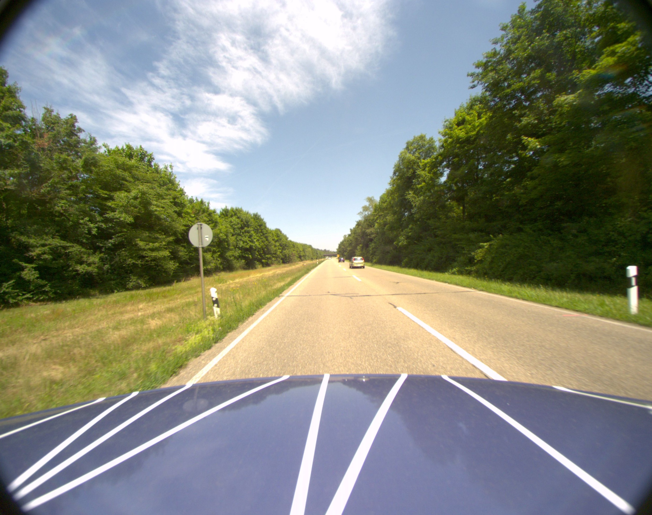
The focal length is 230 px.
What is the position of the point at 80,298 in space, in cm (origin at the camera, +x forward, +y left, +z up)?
(1548, 1671, -256)

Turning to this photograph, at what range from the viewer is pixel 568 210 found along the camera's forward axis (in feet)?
38.7

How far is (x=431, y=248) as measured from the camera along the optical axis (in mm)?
22807

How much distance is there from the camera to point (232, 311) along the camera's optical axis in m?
7.25

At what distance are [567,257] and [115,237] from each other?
27.4m

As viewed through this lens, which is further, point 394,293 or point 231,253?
point 231,253

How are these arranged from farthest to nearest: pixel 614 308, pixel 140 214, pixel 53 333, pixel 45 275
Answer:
pixel 140 214 → pixel 45 275 → pixel 53 333 → pixel 614 308

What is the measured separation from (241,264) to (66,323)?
126 ft

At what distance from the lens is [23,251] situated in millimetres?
13519

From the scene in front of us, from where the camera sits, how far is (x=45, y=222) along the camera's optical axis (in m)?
15.9

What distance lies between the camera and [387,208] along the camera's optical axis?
123ft

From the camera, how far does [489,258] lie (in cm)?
1381

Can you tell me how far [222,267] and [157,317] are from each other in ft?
106

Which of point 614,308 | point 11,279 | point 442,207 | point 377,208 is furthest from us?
point 377,208

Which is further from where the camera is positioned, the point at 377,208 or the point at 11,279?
the point at 377,208

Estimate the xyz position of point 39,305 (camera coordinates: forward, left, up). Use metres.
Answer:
(13.18, 16.59, -2.61)

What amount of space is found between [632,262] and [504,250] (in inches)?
218

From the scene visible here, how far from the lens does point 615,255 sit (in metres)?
8.24

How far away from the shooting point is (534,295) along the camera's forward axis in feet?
24.9

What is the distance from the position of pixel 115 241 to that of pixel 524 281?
2691cm

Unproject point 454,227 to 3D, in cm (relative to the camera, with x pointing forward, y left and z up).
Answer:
(1924, -1070, 270)

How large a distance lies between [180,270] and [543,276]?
32.4 m

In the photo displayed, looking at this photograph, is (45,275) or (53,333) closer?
(53,333)
